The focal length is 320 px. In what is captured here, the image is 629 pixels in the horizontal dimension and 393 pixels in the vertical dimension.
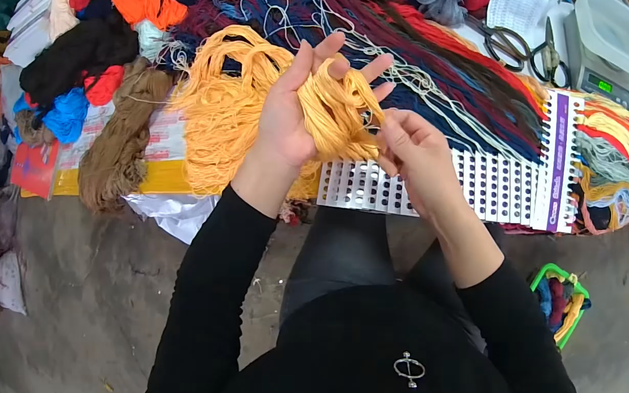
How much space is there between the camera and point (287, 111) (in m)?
0.304

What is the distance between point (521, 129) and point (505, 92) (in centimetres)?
6.6

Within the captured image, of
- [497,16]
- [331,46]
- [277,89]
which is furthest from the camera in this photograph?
[497,16]

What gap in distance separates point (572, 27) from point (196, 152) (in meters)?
0.876

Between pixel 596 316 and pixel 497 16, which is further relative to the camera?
pixel 596 316

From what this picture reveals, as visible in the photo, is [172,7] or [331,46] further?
[172,7]

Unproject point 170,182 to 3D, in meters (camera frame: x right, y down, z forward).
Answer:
(-0.287, -0.031, 0.573)

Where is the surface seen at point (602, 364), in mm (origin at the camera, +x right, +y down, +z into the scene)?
(1483, 915, 964)

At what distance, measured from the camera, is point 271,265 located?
1.172 m

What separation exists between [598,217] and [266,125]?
58.3cm

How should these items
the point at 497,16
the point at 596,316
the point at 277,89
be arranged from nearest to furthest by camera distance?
1. the point at 277,89
2. the point at 497,16
3. the point at 596,316

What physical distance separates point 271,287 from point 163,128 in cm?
77.8

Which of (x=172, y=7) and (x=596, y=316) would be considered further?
(x=596, y=316)

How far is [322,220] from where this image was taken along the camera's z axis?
0.625m

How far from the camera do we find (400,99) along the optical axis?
0.462 m

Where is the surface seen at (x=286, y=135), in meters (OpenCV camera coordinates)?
(-0.029, -0.060, 0.312)

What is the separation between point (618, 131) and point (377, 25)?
48.9 cm

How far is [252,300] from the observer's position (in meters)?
1.173

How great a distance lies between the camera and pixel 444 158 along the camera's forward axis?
0.286 m

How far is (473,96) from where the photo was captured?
0.426 meters

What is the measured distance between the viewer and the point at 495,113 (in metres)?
0.419

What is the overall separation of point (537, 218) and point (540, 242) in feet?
2.801

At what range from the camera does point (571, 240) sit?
40.43 inches
